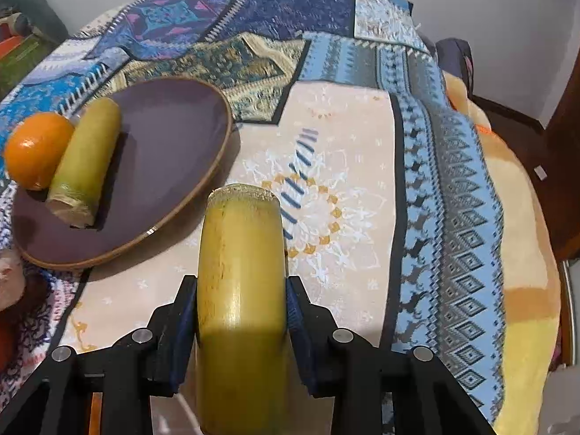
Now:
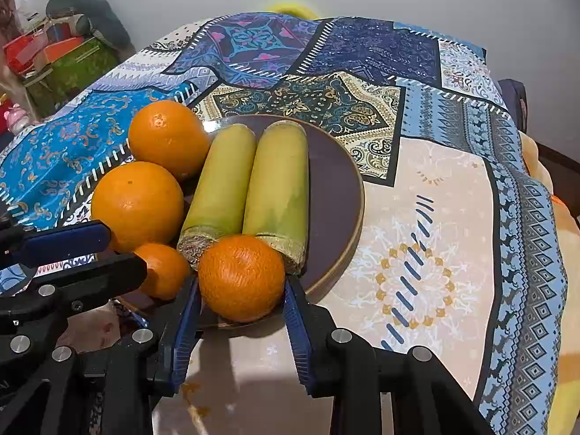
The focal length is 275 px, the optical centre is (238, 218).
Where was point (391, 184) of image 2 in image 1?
[276, 123]
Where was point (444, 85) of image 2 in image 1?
[357, 34]
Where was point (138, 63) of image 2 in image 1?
[63, 53]
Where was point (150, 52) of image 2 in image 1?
[73, 41]
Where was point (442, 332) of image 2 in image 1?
[328, 261]
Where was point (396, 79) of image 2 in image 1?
[303, 34]
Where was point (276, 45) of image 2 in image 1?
[190, 18]
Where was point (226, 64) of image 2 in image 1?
[139, 42]
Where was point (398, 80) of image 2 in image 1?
[305, 34]
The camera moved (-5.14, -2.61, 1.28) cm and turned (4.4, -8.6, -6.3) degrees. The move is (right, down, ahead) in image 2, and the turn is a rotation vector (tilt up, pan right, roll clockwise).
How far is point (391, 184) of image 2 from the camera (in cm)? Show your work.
Match in image 1: (276, 123)
Lens distortion: too large to triangulate
Estimated depth ≈ 18.3 cm
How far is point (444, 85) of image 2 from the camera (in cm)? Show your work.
Match in image 1: (357, 34)
Lens distortion: too large to triangulate
Estimated depth ≈ 25.7 cm
